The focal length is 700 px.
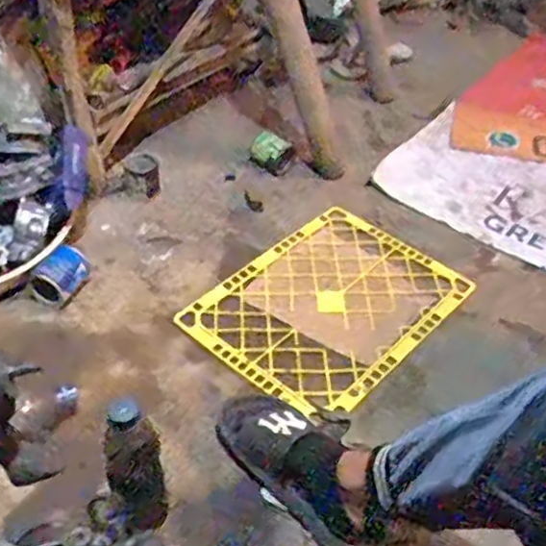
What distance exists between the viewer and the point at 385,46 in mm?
1878

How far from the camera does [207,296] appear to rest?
1.16m

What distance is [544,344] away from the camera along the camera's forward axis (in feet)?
3.58

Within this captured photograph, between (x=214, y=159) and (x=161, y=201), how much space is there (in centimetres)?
13.4

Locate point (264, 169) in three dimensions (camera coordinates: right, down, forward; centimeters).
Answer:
(-1.6, -20.0, 135.3)

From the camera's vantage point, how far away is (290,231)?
1.29 metres

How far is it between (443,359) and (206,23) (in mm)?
741

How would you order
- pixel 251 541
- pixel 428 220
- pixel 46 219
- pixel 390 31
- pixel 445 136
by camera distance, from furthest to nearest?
pixel 390 31 → pixel 445 136 → pixel 428 220 → pixel 46 219 → pixel 251 541

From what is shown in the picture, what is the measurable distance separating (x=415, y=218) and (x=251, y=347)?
431 millimetres

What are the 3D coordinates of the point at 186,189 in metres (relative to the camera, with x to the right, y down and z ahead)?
(-0.161, -0.154, 1.302)

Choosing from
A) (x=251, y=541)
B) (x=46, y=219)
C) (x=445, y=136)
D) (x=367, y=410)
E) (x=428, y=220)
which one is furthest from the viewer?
(x=445, y=136)

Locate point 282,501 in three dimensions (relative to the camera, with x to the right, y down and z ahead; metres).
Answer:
(0.012, 0.293, 0.887)

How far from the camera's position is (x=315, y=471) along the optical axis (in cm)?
86.4

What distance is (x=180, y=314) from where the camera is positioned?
3.771 feet

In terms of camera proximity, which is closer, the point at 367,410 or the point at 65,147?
the point at 367,410

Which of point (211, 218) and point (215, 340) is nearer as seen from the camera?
point (215, 340)

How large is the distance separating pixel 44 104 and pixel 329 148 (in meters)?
0.52

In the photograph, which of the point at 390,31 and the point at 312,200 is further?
the point at 390,31

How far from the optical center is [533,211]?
1.34 meters

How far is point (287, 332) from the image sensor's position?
43.61 inches

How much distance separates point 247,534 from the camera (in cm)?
85.0

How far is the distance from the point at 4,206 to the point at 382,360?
0.67 m

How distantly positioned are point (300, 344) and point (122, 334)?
0.27 metres
